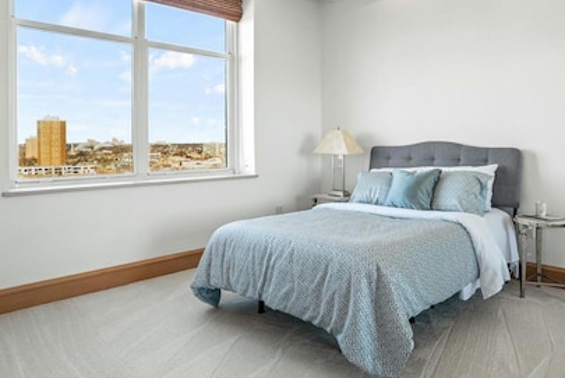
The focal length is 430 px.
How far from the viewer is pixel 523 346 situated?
2.33 metres

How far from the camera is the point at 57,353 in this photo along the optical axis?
2.54m

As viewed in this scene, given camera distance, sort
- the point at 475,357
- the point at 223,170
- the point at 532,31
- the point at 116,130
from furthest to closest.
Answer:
the point at 223,170 > the point at 116,130 > the point at 532,31 > the point at 475,357

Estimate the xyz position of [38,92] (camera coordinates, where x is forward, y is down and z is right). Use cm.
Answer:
(345, -75, -184)

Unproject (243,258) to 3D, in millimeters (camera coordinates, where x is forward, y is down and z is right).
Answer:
(2751, 421, -228)

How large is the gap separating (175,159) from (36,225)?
130 cm

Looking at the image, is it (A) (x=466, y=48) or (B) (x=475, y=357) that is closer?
(B) (x=475, y=357)

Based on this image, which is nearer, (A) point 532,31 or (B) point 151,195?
(A) point 532,31

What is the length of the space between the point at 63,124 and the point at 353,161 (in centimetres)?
280

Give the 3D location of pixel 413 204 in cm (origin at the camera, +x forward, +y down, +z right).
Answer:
(321, 11, 100)

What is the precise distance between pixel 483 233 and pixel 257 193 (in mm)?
2420

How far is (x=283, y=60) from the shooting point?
4.64 metres

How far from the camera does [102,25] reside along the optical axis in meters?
3.72

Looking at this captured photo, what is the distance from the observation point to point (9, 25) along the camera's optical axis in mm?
3202

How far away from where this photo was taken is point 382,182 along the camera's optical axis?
3581 millimetres

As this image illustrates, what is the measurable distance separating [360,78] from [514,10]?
1.68 meters

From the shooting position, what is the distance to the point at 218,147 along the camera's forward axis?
456 centimetres

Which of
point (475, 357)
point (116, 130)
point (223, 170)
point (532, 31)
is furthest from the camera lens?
point (223, 170)

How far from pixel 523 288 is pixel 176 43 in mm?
3656

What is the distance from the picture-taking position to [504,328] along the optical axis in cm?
258

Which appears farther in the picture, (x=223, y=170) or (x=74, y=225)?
(x=223, y=170)

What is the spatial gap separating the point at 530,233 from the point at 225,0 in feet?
11.7

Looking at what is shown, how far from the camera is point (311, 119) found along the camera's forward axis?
497cm
